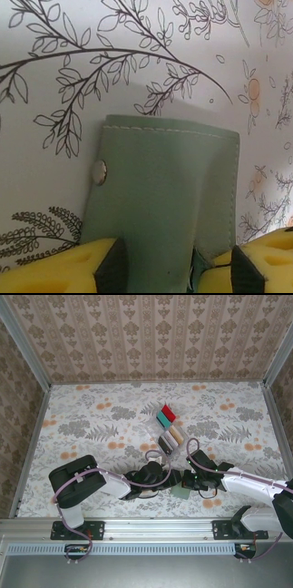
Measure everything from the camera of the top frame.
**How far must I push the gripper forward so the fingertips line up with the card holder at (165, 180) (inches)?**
0.6 inches more.

